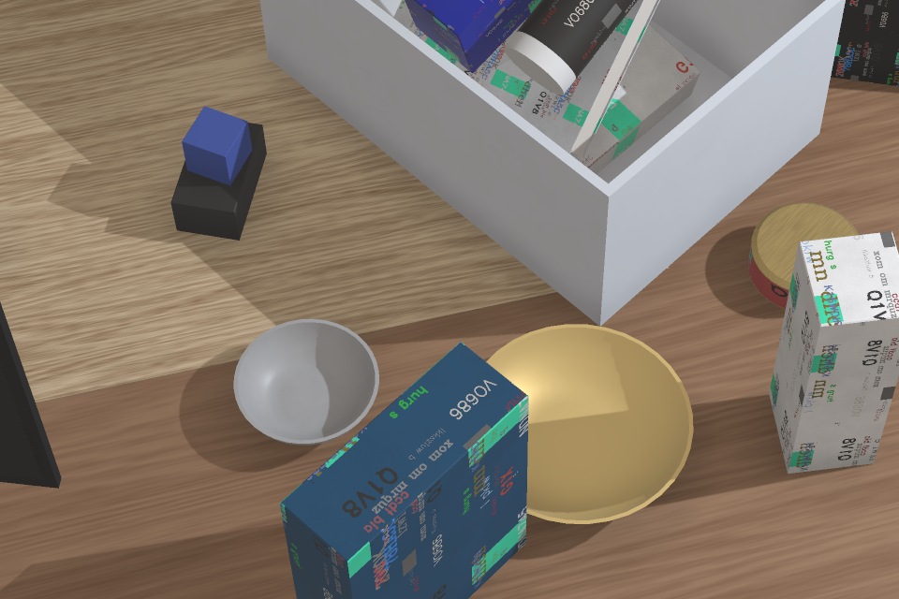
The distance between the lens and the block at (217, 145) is 171 centimeters.
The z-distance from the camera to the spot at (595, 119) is 172 centimeters.
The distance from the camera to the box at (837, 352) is 150 centimeters.
